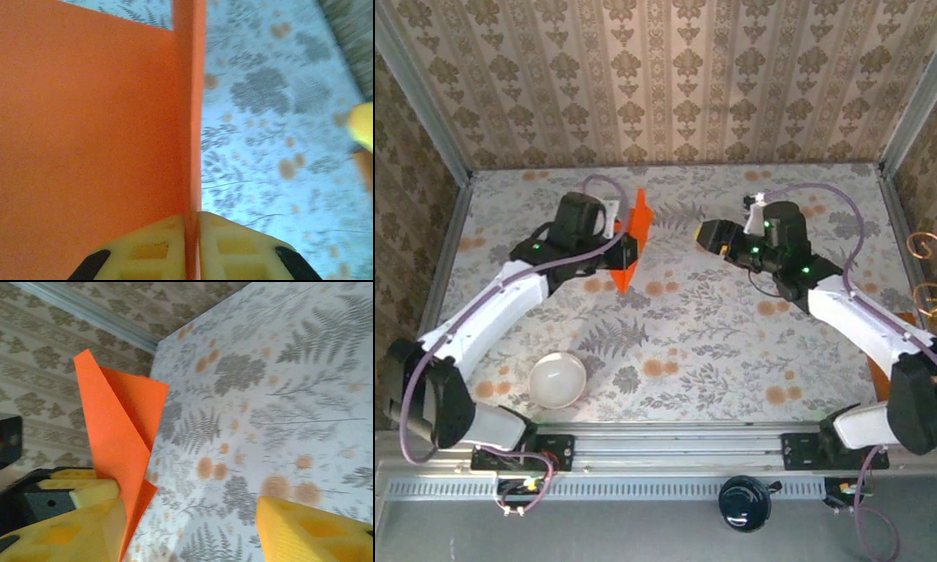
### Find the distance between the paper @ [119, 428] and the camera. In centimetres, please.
about 19.2cm

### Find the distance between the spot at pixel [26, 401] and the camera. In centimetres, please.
about 61.6cm

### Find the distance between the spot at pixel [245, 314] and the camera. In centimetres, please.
about 44.4cm

